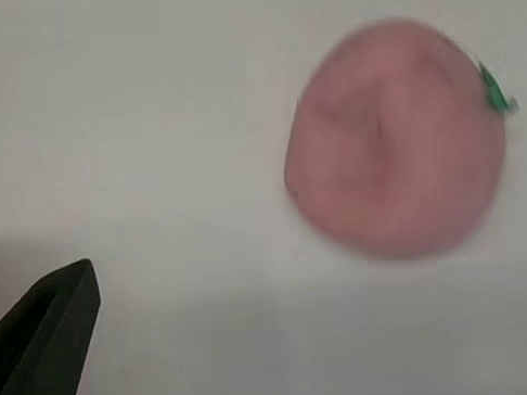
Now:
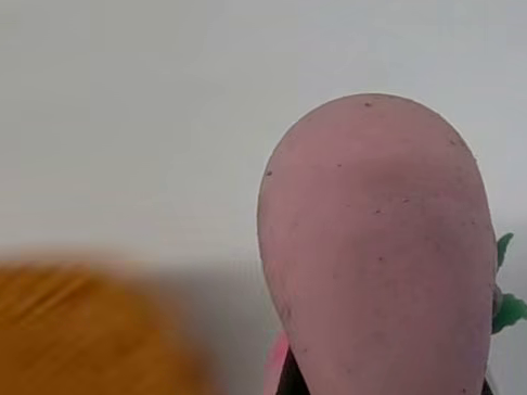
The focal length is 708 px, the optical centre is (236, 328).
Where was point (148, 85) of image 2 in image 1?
out of view
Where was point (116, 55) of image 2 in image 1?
out of view
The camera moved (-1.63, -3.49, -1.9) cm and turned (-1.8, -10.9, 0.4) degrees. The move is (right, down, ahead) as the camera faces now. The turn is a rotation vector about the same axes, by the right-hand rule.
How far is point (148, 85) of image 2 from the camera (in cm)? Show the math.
Same point in image 1: out of view, so can't triangulate
Depth by eye ≈ 26.8 cm
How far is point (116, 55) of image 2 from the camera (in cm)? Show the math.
Same point in image 1: out of view, so can't triangulate
Depth by eye ≈ 26.8 cm
